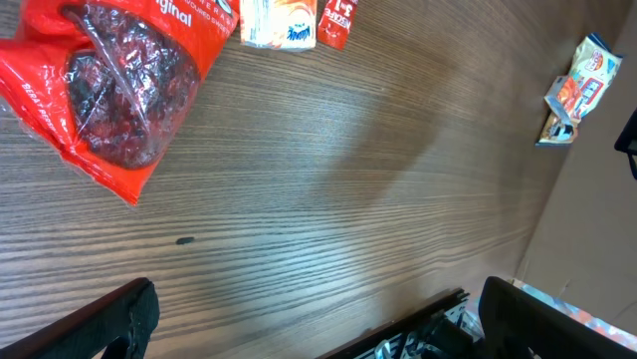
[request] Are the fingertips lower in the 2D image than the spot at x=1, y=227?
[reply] yes
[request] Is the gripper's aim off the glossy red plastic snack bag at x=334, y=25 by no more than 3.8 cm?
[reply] no
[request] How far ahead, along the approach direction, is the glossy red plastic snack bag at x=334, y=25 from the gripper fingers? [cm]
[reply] 21.8 cm
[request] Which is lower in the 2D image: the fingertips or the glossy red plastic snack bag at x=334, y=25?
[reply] the fingertips
